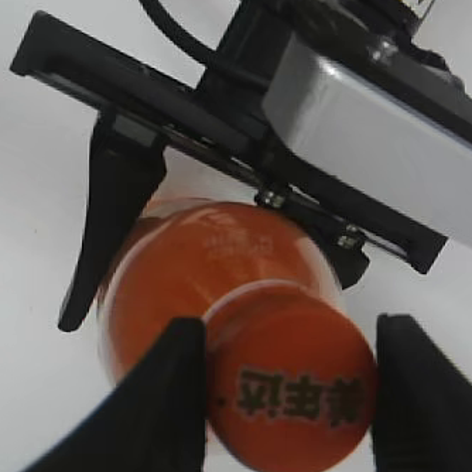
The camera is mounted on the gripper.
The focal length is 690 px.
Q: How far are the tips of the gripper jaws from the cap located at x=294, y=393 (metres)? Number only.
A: 0.012
